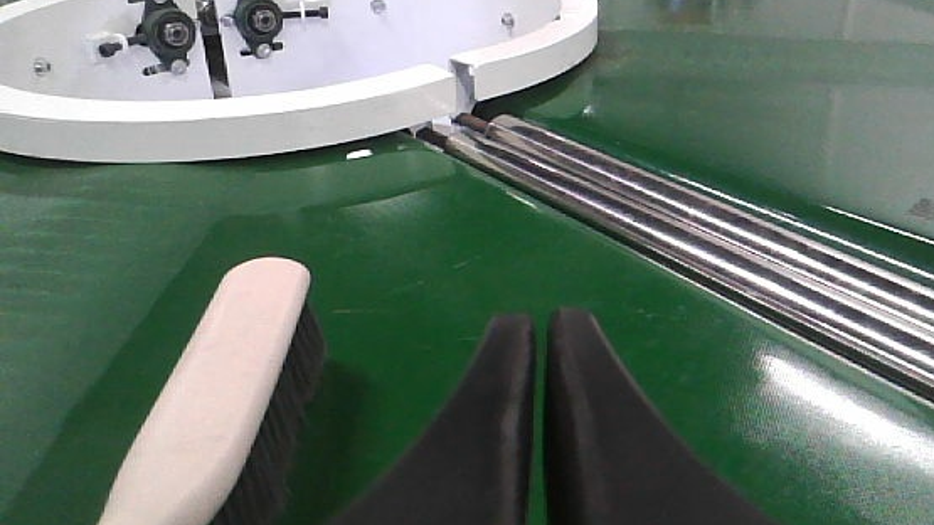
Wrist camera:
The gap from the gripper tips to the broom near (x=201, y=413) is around 20 centimeters.
